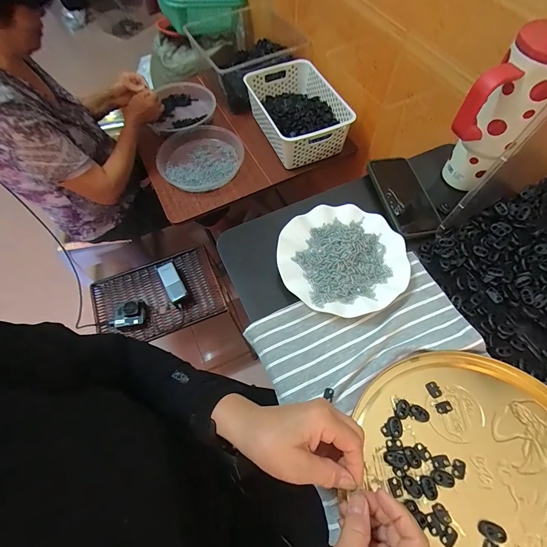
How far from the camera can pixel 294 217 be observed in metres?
0.476

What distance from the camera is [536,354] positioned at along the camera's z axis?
0.387 m

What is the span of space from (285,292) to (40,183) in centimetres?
66.3

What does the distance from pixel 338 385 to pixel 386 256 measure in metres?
0.203

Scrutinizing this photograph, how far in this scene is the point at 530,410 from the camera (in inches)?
14.09

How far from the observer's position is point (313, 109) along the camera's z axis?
851 millimetres

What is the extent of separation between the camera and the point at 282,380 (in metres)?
0.386

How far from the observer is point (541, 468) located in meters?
0.330

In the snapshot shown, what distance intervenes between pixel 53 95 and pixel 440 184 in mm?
938

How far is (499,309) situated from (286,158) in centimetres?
60.4

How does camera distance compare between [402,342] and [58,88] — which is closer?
[402,342]

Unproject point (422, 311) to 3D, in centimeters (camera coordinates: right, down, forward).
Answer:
(20.7, 5.3, 42.2)

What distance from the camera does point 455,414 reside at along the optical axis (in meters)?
0.359

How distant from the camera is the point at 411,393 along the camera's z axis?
1.218 feet

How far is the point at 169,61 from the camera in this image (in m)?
1.280

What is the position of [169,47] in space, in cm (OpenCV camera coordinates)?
(-42.5, -92.1, 124.1)

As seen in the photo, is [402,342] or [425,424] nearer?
[425,424]

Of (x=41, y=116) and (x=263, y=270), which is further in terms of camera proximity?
(x=41, y=116)

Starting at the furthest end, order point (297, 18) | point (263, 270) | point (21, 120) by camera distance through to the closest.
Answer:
1. point (297, 18)
2. point (21, 120)
3. point (263, 270)

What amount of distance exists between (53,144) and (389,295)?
2.517 feet

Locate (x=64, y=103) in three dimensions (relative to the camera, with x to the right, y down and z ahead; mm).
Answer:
(-555, -452, 808)

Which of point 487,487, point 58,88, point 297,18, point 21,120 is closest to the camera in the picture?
point 487,487

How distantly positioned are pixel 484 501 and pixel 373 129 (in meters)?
0.781
